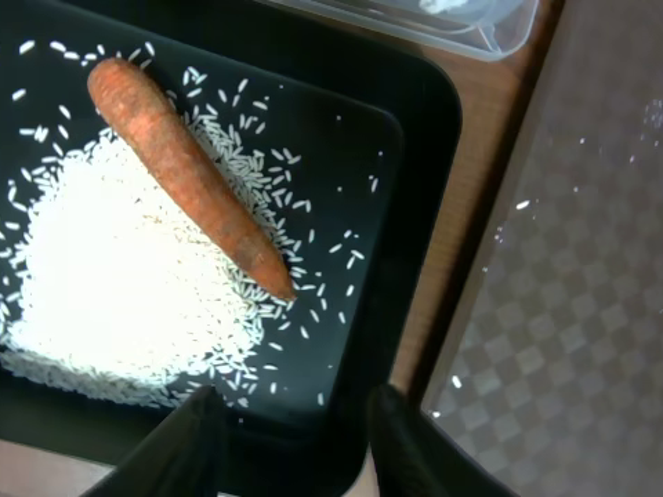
Input: With pixel columns counted from the left edge, is the carrot's column minus the centre column negative or positive?
Output: negative
Input: Hit the carrot from its left side, as seen in the image: would it move toward the picture's middle?
Output: yes
